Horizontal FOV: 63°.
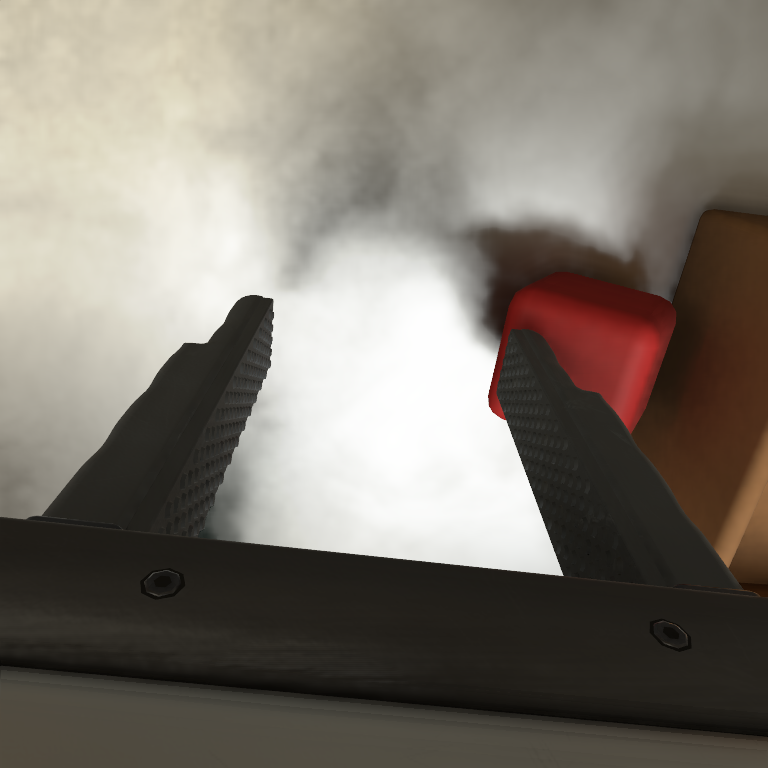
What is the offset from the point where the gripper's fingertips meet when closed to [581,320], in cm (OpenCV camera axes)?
(6.1, -0.8, -0.9)

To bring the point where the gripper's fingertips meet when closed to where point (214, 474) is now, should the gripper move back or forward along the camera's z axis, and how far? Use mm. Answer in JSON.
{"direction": "back", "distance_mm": 69}

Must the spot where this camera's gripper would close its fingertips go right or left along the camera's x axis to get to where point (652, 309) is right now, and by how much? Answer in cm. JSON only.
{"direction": "right", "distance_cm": 8.6}

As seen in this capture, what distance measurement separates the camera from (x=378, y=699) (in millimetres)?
63

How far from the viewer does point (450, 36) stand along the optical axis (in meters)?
0.213

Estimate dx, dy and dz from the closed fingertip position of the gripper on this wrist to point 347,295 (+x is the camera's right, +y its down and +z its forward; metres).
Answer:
(-0.016, -0.023, 0.042)

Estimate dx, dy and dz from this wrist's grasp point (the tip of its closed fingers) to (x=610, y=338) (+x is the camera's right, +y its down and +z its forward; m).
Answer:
(0.069, -0.002, -0.013)

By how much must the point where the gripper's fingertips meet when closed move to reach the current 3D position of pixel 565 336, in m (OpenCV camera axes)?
(0.057, -0.003, -0.006)

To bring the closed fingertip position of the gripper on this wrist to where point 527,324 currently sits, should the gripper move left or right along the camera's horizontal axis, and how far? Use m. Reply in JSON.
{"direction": "right", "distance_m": 0.046}

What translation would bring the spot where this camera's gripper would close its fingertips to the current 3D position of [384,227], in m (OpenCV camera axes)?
(-0.001, -0.047, 0.031)

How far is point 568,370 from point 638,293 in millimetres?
44

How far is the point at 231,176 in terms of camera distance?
0.229 metres

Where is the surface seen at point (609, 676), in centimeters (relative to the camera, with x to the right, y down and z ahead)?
(2.4, 3.1, 6.7)

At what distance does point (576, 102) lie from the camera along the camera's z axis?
0.223 meters

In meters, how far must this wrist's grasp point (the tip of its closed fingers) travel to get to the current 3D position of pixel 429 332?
0.053

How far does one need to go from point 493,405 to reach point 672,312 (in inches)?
2.72

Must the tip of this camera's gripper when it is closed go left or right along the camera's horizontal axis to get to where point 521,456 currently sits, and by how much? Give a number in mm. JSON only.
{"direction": "right", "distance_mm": 37}

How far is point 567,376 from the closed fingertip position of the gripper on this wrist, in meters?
0.061

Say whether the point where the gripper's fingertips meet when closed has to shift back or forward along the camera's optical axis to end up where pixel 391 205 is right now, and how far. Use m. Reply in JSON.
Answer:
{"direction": "forward", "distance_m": 0.028}

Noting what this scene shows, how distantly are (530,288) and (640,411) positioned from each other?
0.058m
